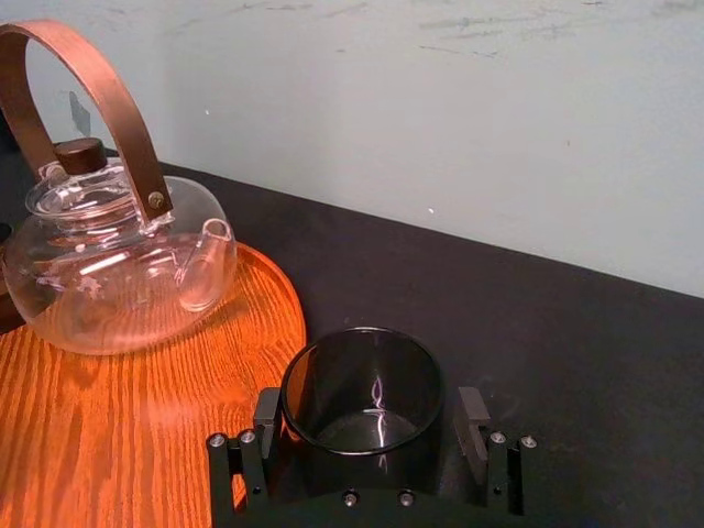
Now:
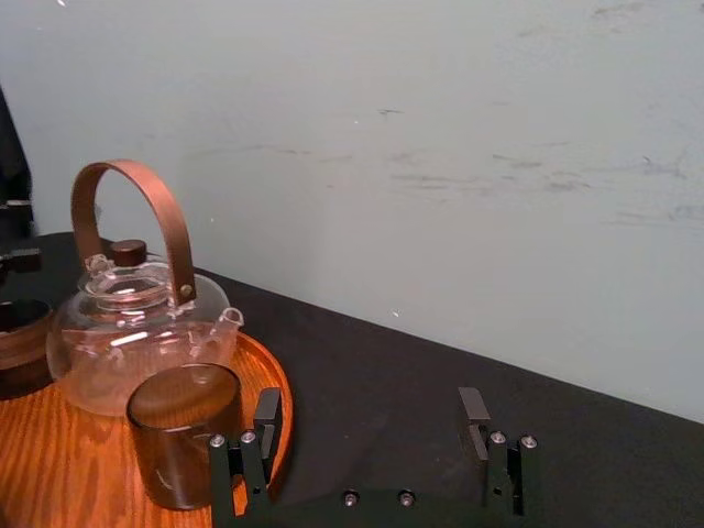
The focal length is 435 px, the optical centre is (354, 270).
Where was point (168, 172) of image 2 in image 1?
[150, 56]
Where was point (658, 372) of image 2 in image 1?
out of view
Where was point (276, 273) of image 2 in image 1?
[287, 171]
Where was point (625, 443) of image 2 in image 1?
out of view
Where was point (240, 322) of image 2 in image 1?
[227, 237]
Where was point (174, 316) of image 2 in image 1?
[148, 233]
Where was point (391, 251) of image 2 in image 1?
[423, 132]
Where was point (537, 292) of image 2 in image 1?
[622, 173]
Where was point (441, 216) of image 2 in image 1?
[490, 76]
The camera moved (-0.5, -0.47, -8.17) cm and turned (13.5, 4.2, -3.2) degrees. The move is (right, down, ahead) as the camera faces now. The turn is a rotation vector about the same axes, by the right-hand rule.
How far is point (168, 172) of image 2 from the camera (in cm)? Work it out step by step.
Match in image 1: (150, 56)
Lens distortion: small
With the camera's turn undone = (150, 56) rotated by (-13.5, -4.2, 3.2) degrees = (138, 156)
Disparity in x = 138 - 168 = -30 px
Pixels from centre = 138 - 354 = -216 px
Depth = (focal length * move right - pixels from centre * move ahead) / disparity = (435 * (-0.5) - (-216) * (-8.17)) / (-30) = (-217.5 - 1764.72) / (-30) = -1982.22 / (-30) = 66.1 cm
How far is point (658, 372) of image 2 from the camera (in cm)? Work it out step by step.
Match in image 1: out of view, so can't triangulate
Estimated depth: about 34.9 cm
